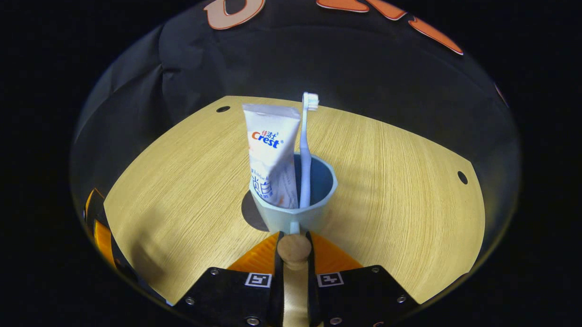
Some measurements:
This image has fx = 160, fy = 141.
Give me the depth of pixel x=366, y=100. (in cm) Looks like 35.2 cm.
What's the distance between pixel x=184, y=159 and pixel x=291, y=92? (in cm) About 39.6 cm, straight-line.
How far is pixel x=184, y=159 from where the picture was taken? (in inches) Its depth is about 13.3 in.
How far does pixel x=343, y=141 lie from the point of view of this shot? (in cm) It's 34.4 cm away.
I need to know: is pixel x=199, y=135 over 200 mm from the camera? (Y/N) Y
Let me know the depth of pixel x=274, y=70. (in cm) Roughly 38.5 cm from the viewpoint.
